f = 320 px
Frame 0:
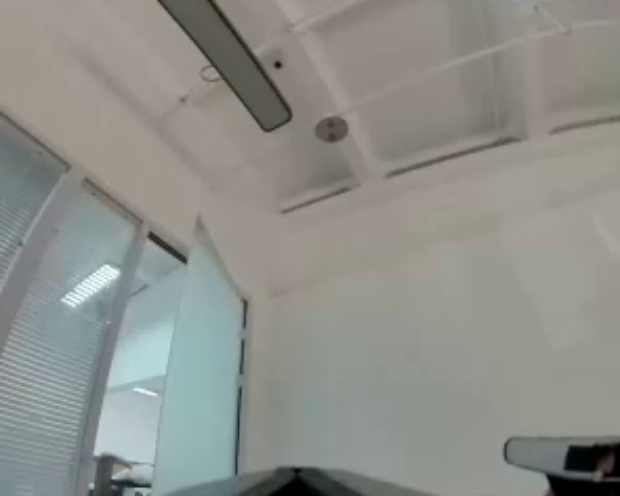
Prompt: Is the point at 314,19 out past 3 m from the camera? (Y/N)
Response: N.

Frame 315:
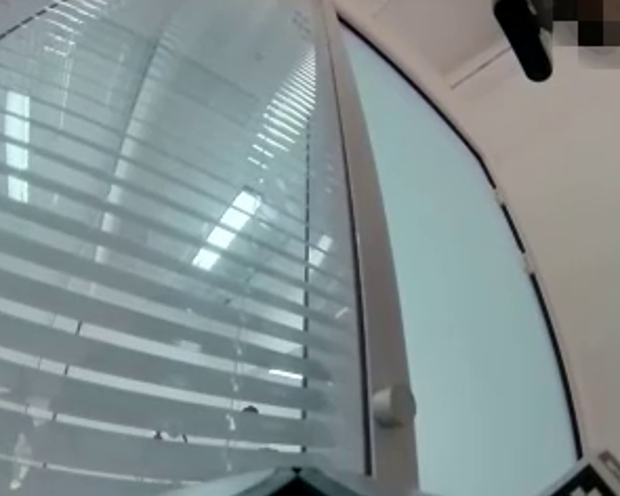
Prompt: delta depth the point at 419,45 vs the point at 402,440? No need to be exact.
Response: About 2.1 m.

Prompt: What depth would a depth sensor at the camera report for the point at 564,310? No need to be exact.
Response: 1.0 m.

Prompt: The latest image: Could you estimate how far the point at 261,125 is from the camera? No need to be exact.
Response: Its depth is about 0.3 m.

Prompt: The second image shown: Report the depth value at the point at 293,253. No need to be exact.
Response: Its depth is about 0.2 m.

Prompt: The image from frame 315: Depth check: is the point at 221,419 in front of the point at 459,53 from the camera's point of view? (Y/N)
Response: Y.

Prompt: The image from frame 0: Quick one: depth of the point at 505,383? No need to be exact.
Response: The point at 505,383 sits about 1.4 m away.

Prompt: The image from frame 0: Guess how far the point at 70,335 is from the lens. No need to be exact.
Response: Roughly 1.0 m from the viewpoint.

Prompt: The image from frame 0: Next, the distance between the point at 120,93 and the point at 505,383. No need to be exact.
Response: approx 2.8 m

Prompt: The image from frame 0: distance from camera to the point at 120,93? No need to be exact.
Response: Estimated at 1.8 m.

